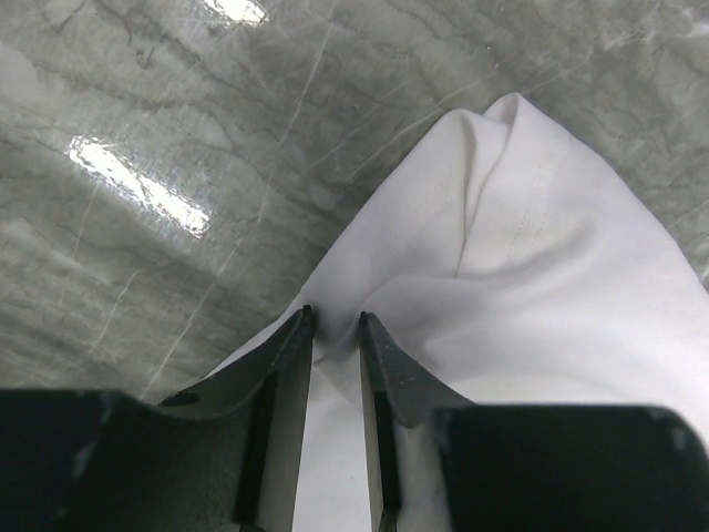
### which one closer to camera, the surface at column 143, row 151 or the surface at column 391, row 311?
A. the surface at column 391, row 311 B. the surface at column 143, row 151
B

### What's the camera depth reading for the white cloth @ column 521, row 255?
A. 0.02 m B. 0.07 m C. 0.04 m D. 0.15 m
D

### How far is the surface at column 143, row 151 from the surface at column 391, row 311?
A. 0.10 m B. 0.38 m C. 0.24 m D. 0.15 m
A

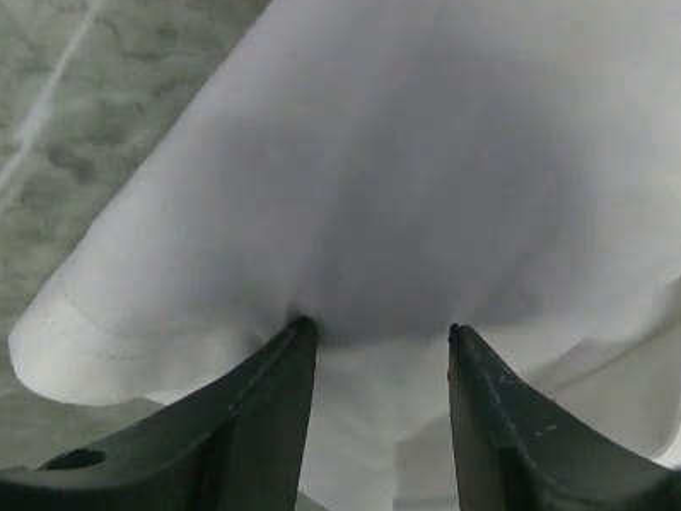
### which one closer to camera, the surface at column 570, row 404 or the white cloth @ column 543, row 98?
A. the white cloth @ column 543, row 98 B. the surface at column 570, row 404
A

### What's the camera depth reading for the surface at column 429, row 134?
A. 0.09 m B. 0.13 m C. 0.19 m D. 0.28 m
B

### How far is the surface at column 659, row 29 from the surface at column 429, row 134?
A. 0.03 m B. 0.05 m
B

